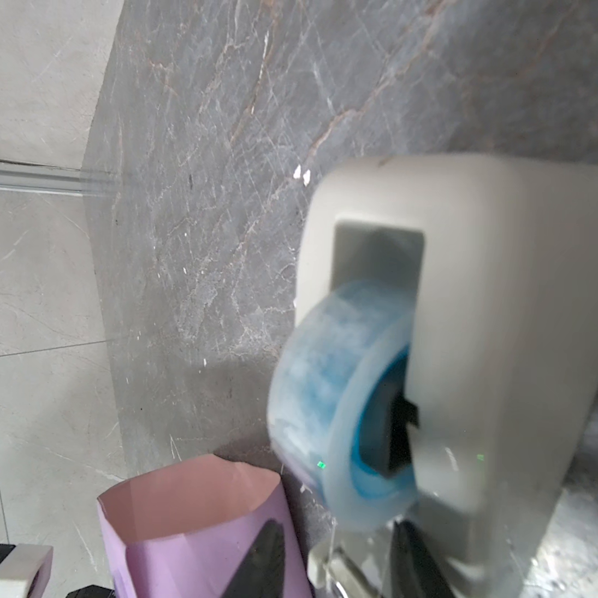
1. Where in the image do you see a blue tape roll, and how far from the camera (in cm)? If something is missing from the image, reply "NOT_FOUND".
(331, 369), 6 cm
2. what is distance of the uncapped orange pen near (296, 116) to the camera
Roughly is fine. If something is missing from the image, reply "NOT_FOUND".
NOT_FOUND
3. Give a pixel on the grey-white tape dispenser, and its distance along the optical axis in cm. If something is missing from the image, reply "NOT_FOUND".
(518, 284), 5 cm
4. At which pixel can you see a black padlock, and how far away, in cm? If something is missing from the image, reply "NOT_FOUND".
NOT_FOUND
